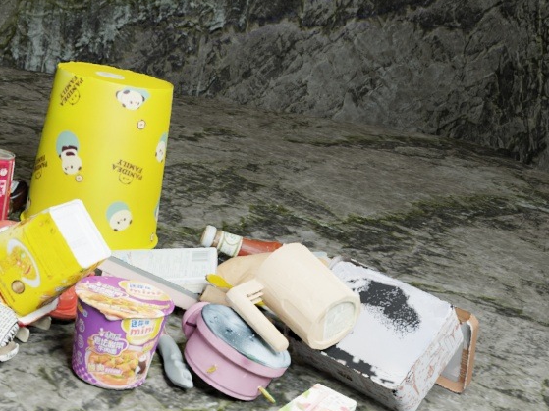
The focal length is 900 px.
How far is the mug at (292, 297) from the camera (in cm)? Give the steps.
Endpoints: (259, 265), (337, 343)
Physical size: about 12.9 cm
Size in the image = sqrt((337 - 259)^2 + (343 - 265)^2) = 110 px
Depth = focal length * physical size / size in the image = 900 * 12.9 / 110 = 105.5 cm
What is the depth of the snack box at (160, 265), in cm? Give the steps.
Endpoints: (110, 257), (217, 257)
Physical size: about 14.8 cm
Size in the image = 217 - 110 = 107 px
Depth = focal length * physical size / size in the image = 900 * 14.8 / 107 = 124.5 cm
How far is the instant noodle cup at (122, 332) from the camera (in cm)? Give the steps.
Endpoints: (122, 278), (122, 390)
Physical size: about 12.3 cm
Size in the image = 390 - 278 = 112 px
Depth = focal length * physical size / size in the image = 900 * 12.3 / 112 = 98.8 cm
